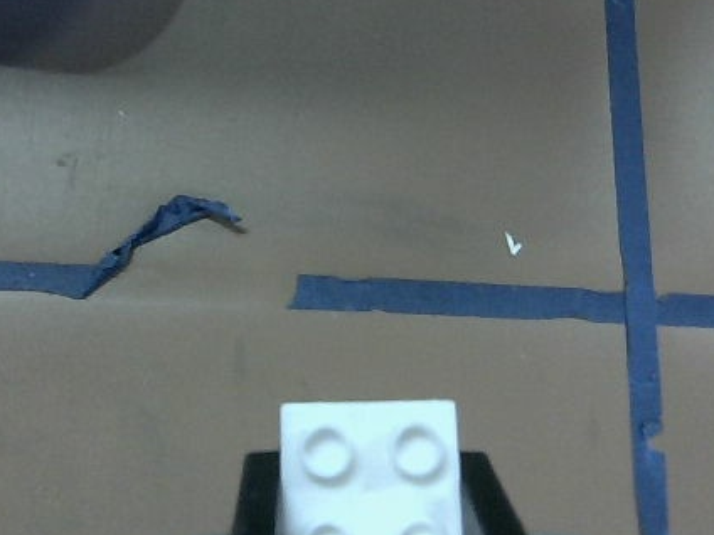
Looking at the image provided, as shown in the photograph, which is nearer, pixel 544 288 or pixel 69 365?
pixel 69 365

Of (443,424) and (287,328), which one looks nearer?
(443,424)

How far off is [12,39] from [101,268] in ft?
0.24

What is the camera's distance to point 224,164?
0.23 m

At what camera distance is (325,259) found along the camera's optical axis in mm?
230

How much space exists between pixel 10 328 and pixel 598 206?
177 millimetres

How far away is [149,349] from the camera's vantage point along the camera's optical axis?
21.7 cm

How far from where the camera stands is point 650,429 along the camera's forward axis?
0.24m

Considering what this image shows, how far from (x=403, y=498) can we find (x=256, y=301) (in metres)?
0.09

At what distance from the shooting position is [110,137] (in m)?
0.22

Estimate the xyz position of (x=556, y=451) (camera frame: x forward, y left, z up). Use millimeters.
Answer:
(233, -57, -53)

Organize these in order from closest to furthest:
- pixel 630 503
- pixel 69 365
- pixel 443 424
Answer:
1. pixel 443 424
2. pixel 69 365
3. pixel 630 503

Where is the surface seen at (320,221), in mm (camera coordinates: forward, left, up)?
(231, 11, 14)

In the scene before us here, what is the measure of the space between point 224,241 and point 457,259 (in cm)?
6.9

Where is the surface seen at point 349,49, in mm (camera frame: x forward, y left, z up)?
(241, 2, 68)

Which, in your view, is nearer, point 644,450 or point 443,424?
point 443,424

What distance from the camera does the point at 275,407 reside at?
0.724ft

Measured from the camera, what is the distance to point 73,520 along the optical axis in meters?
0.21

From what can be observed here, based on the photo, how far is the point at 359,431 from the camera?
0.15m

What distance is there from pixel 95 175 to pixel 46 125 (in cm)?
2.1

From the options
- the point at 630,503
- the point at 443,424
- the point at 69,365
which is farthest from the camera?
the point at 630,503

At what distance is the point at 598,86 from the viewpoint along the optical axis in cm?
25.3
